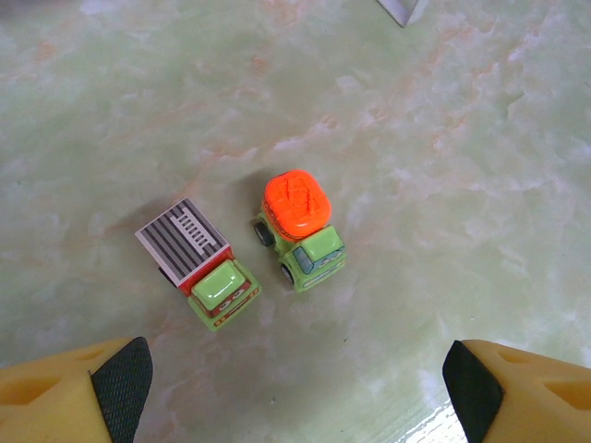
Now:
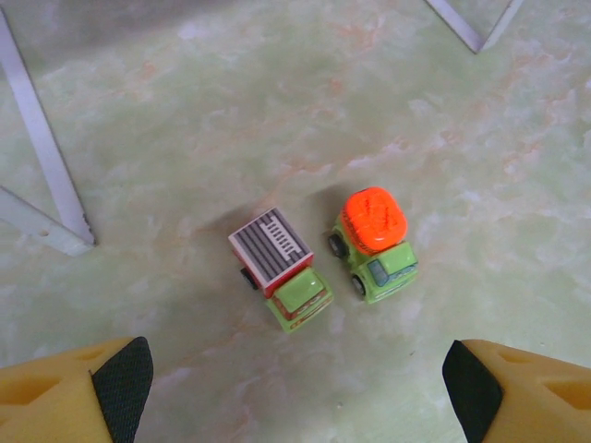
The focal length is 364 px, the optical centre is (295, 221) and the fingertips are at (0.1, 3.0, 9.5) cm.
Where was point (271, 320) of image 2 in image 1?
[195, 319]
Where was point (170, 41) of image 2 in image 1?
[70, 17]
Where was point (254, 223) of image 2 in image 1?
[163, 217]
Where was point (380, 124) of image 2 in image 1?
[307, 103]
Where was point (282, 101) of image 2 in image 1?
[201, 82]
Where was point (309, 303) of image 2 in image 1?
[232, 297]
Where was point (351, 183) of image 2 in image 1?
[277, 167]
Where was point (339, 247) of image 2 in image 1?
[265, 236]
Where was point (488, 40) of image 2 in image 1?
[413, 12]
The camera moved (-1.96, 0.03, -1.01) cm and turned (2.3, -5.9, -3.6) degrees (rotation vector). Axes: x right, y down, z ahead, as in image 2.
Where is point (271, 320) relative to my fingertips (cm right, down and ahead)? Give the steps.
Match in image 1: (195, 319)
Lens distortion: small
Without the rotation = (195, 319) rotated by (-2.3, 5.9, 3.6) degrees = (227, 327)
Disparity in x = 227 − 271 = -44 px
Pixels from centre = 227 − 295 = -68 px
Depth = (focal length × move right − pixels from centre × move ahead) ÷ disparity = (364 × (-1.96) − (-68) × (-1.01)) ÷ (-44) = (-713.44 − 68.68) ÷ (-44) = -782.12 ÷ (-44) = 17.8 cm
Right of the camera = (x − centre x) × depth ÷ focal length = (271 − 295) × 17.8 ÷ 364 = -1.2 cm
Down from the camera = (y − centre y) × depth ÷ focal length = (320 − 221) × 17.8 ÷ 364 = 4.8 cm
From the fingertips = (right, down, depth) − fingertips = (-1.2, 4.8, 17.8) − (0.1, 3.0, 9.5) = (-1.3, 1.8, 8.3) cm
Is that point where the fingertips would close? no
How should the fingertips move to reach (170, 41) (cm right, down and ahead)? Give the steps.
Match in image 1: (70, 17)
Lens distortion: small
Without the rotation = (70, 17) rotated by (-2.3, 5.9, 3.6) degrees = (134, 34)
Disparity in x = 134 − 170 = -36 px
Pixels from centre = 134 − 295 = -161 px
Depth = (focal length × move right − pixels from centre × move ahead) ÷ disparity = (364 × (-1.96) − (-161) × (-1.01)) ÷ (-36) = (-713.44 − 162.61) ÷ (-36) = -876.05 ÷ (-36) = 24.3 cm
Right of the camera ≈ -8.5 cm
Down from the camera ≈ -12.1 cm
From the fingertips = (right, down, depth) − fingertips = (-8.5, -12.1, 24.3) − (0.1, 3.0, 9.5) = (-8.6, -15.1, 14.8) cm
Is that point where the fingertips would close? no
